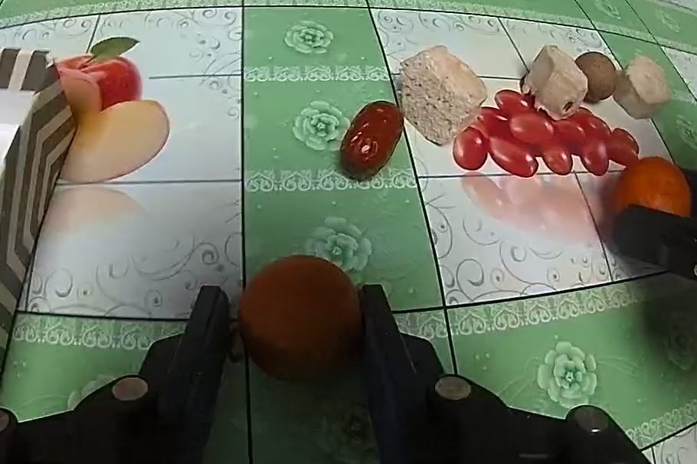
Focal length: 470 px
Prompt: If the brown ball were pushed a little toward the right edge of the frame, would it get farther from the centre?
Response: yes

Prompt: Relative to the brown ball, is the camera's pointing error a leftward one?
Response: yes

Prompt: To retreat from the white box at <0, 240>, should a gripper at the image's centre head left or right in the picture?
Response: right

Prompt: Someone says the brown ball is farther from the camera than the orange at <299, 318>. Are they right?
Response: yes

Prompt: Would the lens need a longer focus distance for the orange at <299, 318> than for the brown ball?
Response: no

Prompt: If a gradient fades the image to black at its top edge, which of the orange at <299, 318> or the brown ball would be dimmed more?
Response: the brown ball

